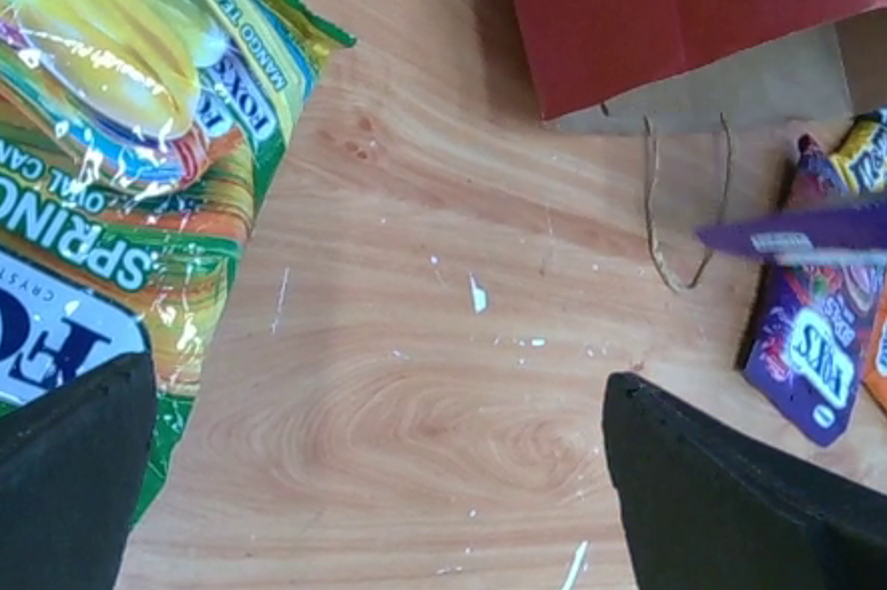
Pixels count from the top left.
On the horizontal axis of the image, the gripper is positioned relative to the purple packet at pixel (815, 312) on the left.
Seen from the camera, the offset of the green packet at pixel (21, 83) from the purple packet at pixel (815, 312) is 13.5 in left, 2.5 in up and 11.2 in back.
